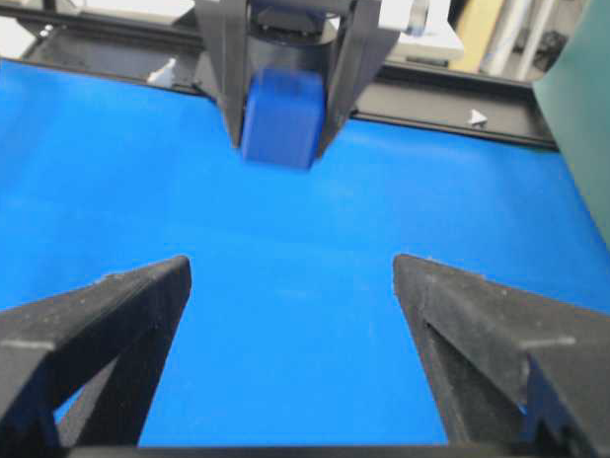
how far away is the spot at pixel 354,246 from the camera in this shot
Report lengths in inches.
23.5 in.

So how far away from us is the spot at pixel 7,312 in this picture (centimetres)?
10.3 cm.

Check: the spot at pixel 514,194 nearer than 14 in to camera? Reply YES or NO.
NO.

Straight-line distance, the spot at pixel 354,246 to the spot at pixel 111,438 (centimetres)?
48.9 cm.

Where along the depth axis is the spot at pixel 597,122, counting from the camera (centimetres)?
73.8 cm.

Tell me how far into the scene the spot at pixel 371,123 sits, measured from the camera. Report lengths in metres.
0.759 m.

